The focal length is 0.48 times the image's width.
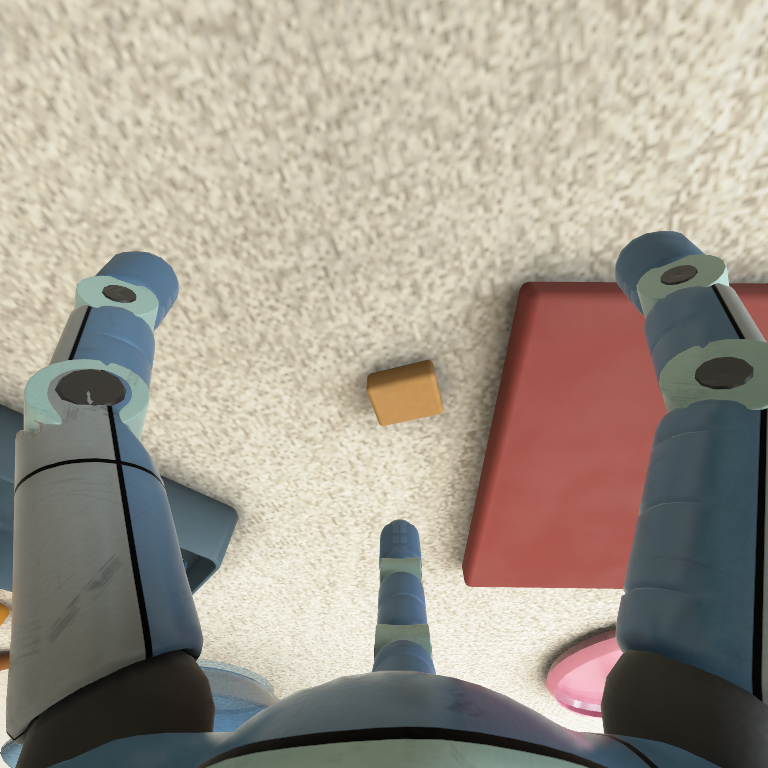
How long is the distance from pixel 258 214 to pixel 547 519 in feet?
0.86

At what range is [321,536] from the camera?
1.067 feet

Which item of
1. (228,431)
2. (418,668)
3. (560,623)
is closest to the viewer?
(418,668)

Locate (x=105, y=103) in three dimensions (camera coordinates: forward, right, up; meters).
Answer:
(0.160, -0.115, 0.116)

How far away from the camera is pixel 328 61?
15.2cm

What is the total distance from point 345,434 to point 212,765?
0.23 metres

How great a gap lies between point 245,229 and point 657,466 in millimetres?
189

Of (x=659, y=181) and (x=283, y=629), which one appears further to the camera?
(x=283, y=629)

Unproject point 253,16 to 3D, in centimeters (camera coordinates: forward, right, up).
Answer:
(14.5, -4.9, 13.7)

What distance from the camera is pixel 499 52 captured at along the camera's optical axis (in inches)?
5.89

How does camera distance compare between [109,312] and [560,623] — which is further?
[560,623]

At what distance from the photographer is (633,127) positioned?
16.3cm

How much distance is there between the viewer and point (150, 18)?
0.14 metres

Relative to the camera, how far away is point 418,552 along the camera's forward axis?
16.7 centimetres

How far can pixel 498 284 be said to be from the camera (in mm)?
201

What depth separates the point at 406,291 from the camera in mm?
204

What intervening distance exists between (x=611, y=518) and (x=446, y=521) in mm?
117

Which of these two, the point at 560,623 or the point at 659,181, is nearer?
the point at 659,181

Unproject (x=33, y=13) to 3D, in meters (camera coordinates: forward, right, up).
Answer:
(0.145, -0.131, 0.138)

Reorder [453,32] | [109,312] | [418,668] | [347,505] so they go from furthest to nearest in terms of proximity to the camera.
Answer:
[347,505] → [453,32] → [418,668] → [109,312]

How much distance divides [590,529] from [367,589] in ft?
0.69

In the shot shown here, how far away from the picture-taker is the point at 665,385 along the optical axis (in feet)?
0.22

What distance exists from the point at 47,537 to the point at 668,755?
0.238ft
